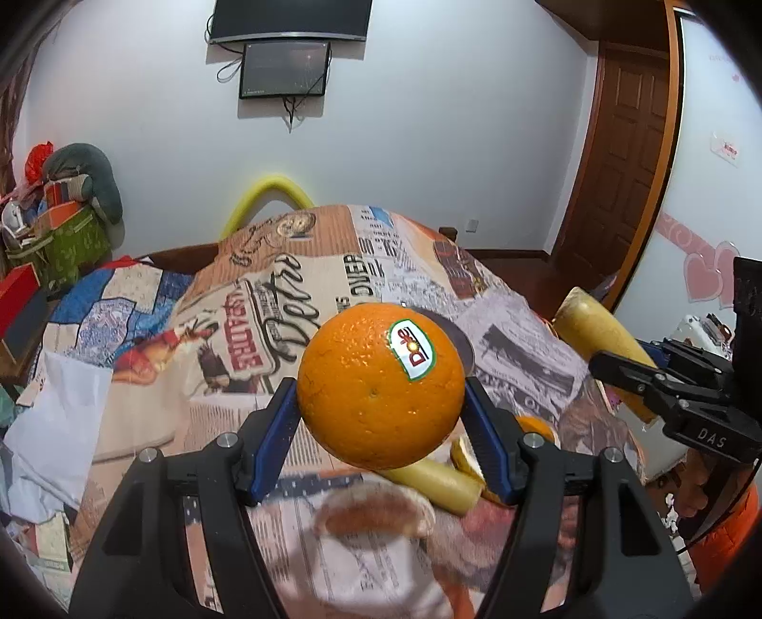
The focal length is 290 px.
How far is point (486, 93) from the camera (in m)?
1.287
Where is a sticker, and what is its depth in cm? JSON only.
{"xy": [408, 342], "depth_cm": 9.6}
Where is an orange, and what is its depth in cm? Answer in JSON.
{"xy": [382, 381], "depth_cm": 9.0}
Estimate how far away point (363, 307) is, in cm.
10.8
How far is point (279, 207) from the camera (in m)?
1.374
